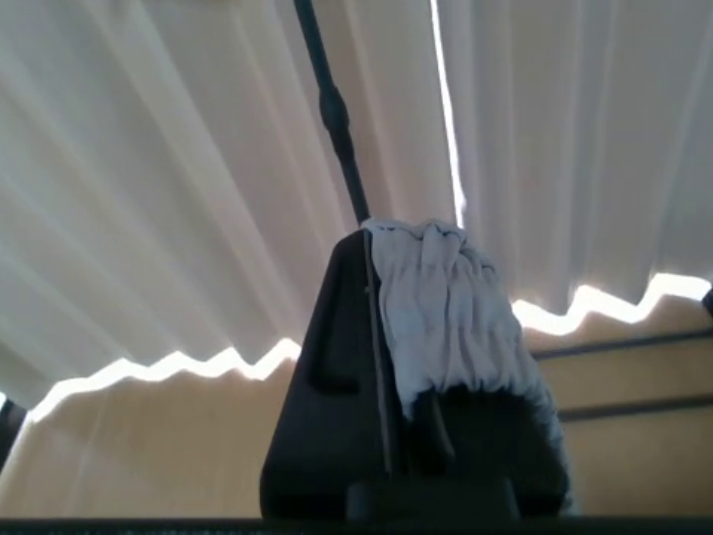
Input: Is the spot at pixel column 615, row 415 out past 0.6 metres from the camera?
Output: yes
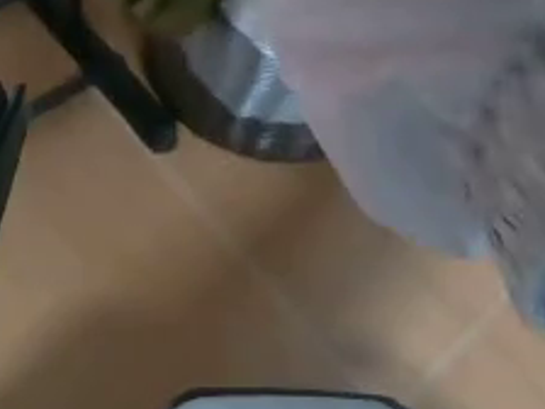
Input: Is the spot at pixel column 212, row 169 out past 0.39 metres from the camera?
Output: yes
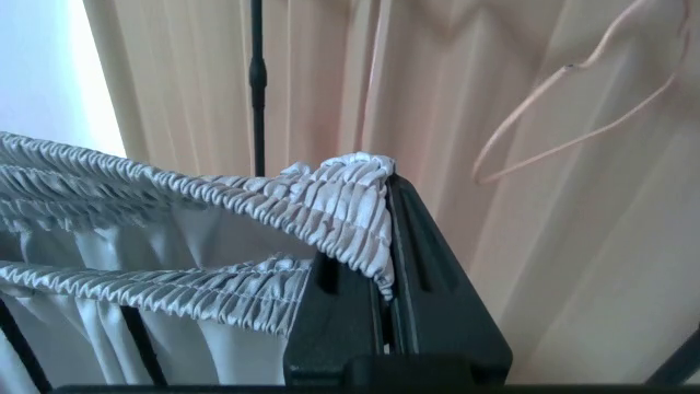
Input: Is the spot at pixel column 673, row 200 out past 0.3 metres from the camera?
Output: yes
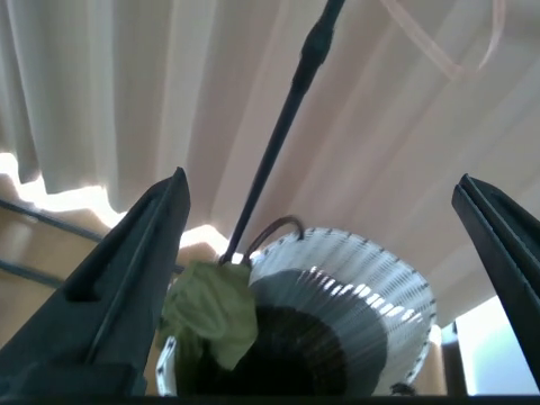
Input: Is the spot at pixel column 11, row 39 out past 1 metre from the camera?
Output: no
